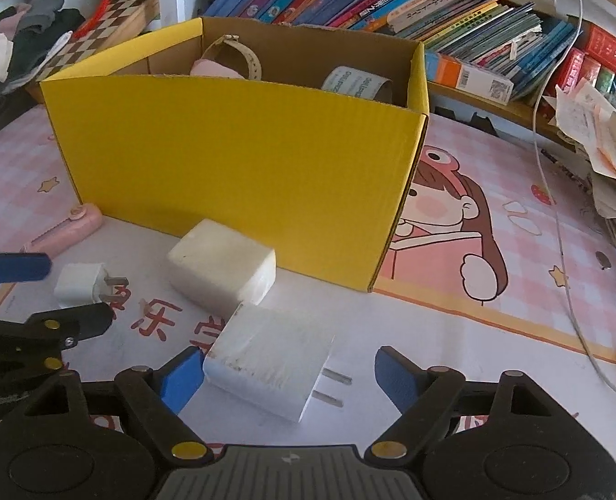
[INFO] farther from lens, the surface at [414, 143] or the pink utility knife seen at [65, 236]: The pink utility knife seen at [65, 236].
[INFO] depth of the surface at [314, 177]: 156 millimeters.
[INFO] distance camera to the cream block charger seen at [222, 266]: 175 millimeters.
